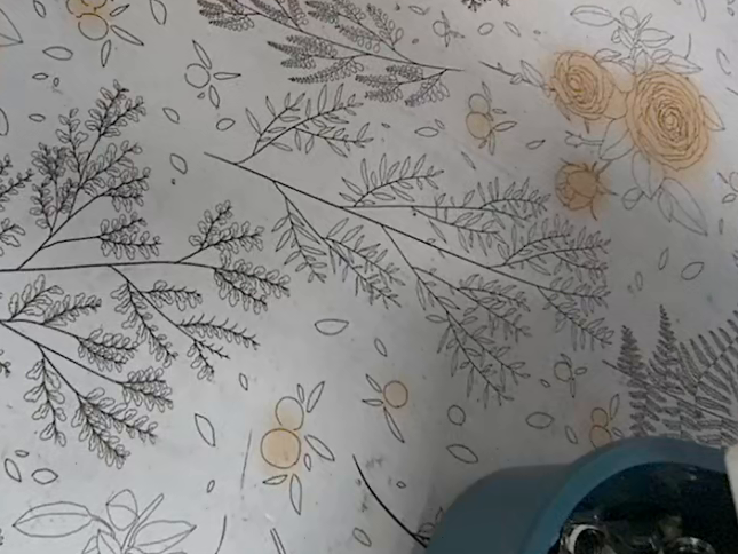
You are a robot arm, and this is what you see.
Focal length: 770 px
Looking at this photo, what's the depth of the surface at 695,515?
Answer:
around 11.2 inches
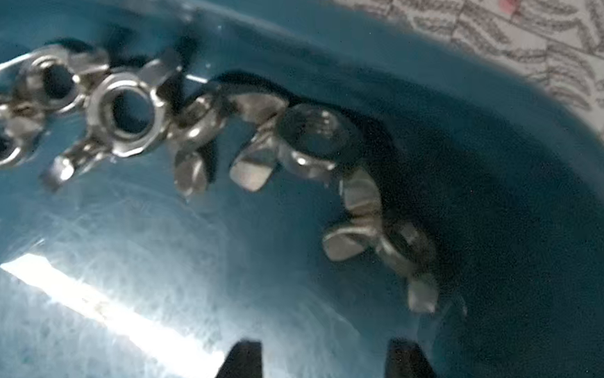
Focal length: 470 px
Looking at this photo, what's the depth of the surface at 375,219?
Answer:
around 4.7 inches
